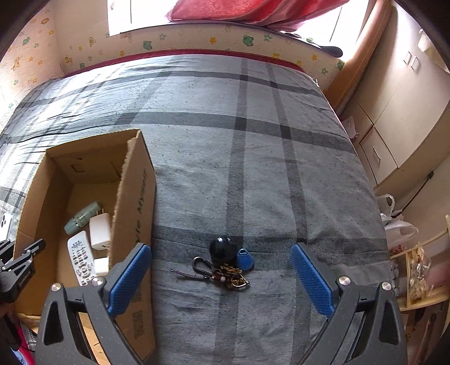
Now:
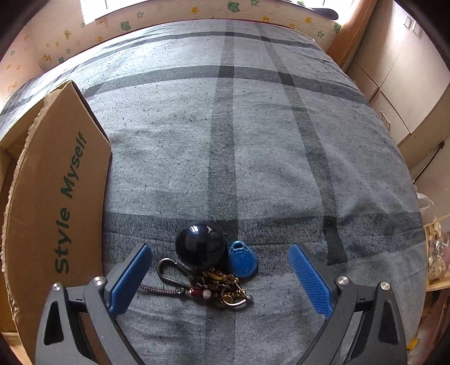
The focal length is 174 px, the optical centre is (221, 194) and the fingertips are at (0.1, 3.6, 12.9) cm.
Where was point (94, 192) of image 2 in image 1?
[150, 210]
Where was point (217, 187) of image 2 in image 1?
[232, 216]
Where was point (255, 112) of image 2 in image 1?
[259, 163]
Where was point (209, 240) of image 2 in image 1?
[228, 246]
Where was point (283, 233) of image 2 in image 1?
[270, 246]
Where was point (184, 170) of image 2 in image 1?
[211, 203]
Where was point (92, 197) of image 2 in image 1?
[149, 214]
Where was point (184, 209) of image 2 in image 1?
[211, 227]
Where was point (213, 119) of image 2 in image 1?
[230, 168]
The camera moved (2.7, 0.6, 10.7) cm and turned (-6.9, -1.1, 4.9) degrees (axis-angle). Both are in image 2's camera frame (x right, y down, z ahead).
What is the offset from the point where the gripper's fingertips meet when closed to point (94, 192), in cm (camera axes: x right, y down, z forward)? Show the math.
Same point in image 1: (150, 210)
Lens distortion: too large to triangulate
Depth by eye: about 14.2 cm
Right of the camera: about -13.0 cm
Down from the camera: about -0.2 cm
Offset = (right, down, depth) - fingertips = (-13.0, -0.2, 14.2) - (0.1, 3.6, 12.9) = (-13.1, -3.8, 1.3) cm
Between the fingers? no
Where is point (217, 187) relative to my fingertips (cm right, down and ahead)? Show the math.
Same point in image 1: (232, 216)
Lens distortion: small
Corrected for the turn = (232, 216) rotated by (6.9, 1.1, -4.9) degrees = (236, 194)
Shift in x = 236 - 217 = 19 px
Pixels from centre = 236 - 221 = 15 px
Depth = (focal length * move right - pixels from centre * move ahead) / shift = (174 * 2.7 - 15 * 10.7) / 19 = (469.8 - 160.5) / 19 = 309.3 / 19 = 16.3 cm
Right of the camera = (x - centre x) * depth / focal length = (217 - 221) * 16.3 / 174 = -0.4 cm
Down from the camera = (y - centre y) * depth / focal length = (187 - 194) * 16.3 / 174 = -0.7 cm
Offset = (right, down, depth) - fingertips = (-0.4, -0.7, 16.3) - (0.1, 3.6, 12.9) = (-0.5, -4.3, 3.4) cm
Between the fingers? no
